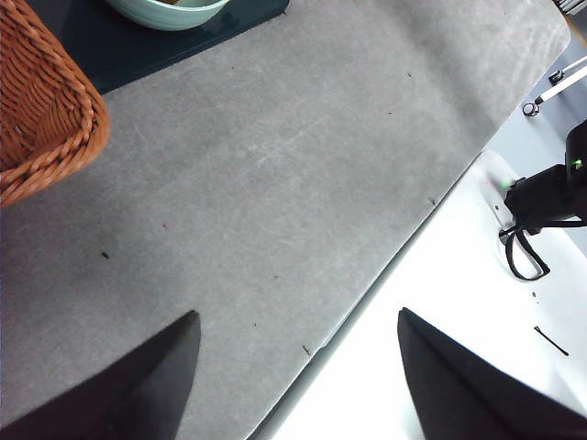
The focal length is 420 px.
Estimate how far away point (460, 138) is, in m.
0.502
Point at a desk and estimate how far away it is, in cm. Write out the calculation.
Pixel: (274, 183)
Edges: (126, 86), (368, 286)
Size in pixels = √((368 - 126)² + (286 - 86)²) = 314 px
Physical size ≈ 25.5 cm
Depth = focal length × physical size / size in pixels = 420 × 25.5 / 314 = 34.1 cm
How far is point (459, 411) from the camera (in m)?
0.084
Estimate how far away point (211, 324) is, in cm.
29.1
